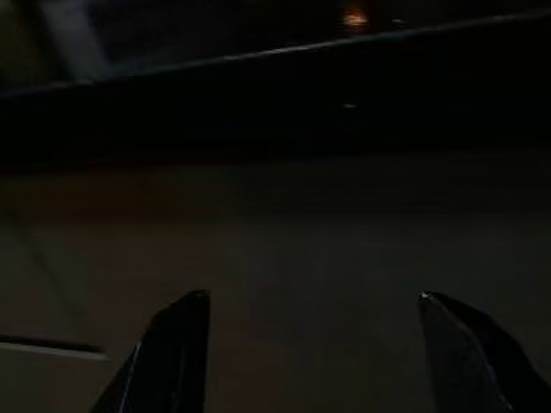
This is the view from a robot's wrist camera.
Depth estimate for the spot at pixel 142,350, please. I need it in millimetres. No need to be exact. Leave out the unit.
86
How much distance separates the camera from the spot at pixel 37,277? I need it in millimetres. No need to be exact. Leave out the unit.
490
Straight-line distance, the spot at pixel 520,219 to the spot at pixel 439,264? I need it in millimetres. No need to be exact. Leave out the unit.
53
Estimate how far from the lens the spot at pixel 439,264 is. I need it in millimetres. No need to be exact. Leave out the unit.
321
Distance between the spot at pixel 37,277 and the spot at pixel 235,55 please
I need it in millimetres. No need to be exact. Leave out the unit.
316
How far does the spot at pixel 456,257 lie from the point of view of this shot? I need it in millimetres. No need to be exact. Leave out the unit.
314
In this picture, how far from the camera is the spot at pixel 235,55? I need it in millimetres. No need to be exact. Leave out the unit.
274
From this vantage point, how far off is the spot at pixel 367,246? I need it in millimetres. No need to be exact. Leave out the unit.
332
